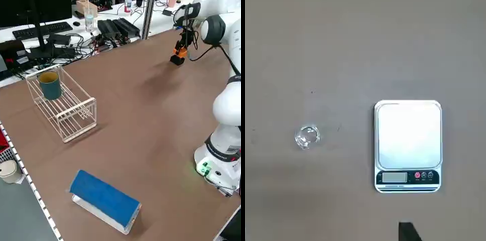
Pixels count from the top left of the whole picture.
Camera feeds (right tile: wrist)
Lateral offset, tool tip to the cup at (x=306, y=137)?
left by 64 millimetres
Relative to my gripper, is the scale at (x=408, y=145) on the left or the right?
right
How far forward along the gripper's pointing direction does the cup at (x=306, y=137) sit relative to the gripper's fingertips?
roughly 434 millimetres
